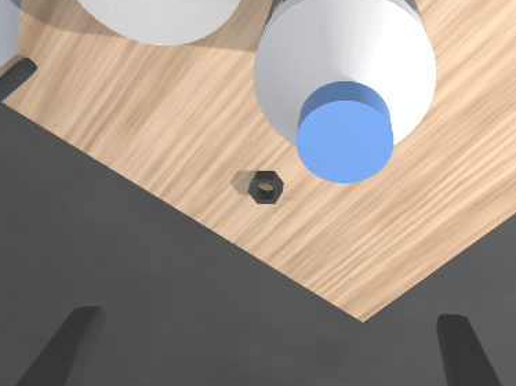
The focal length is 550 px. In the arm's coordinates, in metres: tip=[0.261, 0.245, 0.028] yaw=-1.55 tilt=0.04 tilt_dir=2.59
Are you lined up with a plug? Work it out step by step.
Plug: at (7, 83)
Where the gripper would land: (295, 130)
Offset right in the picture ≈ -0.169 m
Offset up in the picture ≈ -0.038 m, after correcting for the viewing angle (in raw pixels, the point is above the landing spot)
Picture right, in the arm's axes = (cos(yaw), sin(yaw)) = (cos(-1.55), sin(-1.55)) = (0.021, -1.000)
Picture up, in the arm's axes = (-sin(yaw), cos(yaw)) = (1.000, 0.021)
Move = offset right × picture right + offset up × picture up = -0.169 × (0.021, -1.000) + (-0.038) × (1.000, 0.021) = (-0.042, 0.168) m
New position = tip + move = (0.261, 0.245) + (-0.042, 0.168) = (0.219, 0.413) m
Distance to move = √((-0.042)² + 0.168²) = 0.173 m
Lined up (within 0.02 m)? 0.173 ≥ 0.02, so no
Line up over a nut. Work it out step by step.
Nut: at (265, 195)
Where the gripper would land: (295, 130)
Offset right in the picture ≈ -0.028 m
Offset up in the picture ≈ -0.116 m
Picture right, in the arm's axes = (cos(yaw), sin(yaw)) = (cos(-1.55), sin(-1.55)) = (0.021, -1.000)
Picture up, in the arm's axes = (-sin(yaw), cos(yaw)) = (1.000, 0.021)
Move = offset right × picture right + offset up × picture up = -0.028 × (0.021, -1.000) + (-0.116) × (1.000, 0.021) = (-0.117, 0.026) m
New position = tip + move = (0.261, 0.245) + (-0.117, 0.026) = (0.144, 0.271) m
Distance to move = √((-0.117)² + 0.026²) = 0.120 m
Lined up to begin with (within 0.02 m)? 0.120 ≥ 0.02, so no
